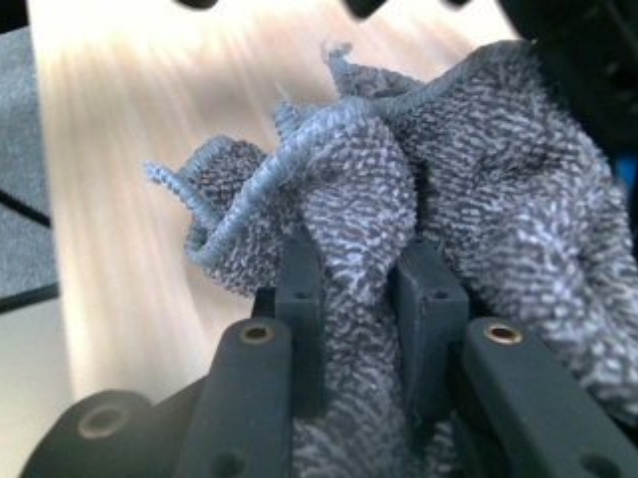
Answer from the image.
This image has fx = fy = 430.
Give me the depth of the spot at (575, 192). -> Approximately 7.5 cm.
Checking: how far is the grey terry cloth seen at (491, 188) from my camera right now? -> About 8.3 cm.
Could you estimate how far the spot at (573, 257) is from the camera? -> 7.4 cm from the camera.
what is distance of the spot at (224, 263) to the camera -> About 10.0 cm from the camera.
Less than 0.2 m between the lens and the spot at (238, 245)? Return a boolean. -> True
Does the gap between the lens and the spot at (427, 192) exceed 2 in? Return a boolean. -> True
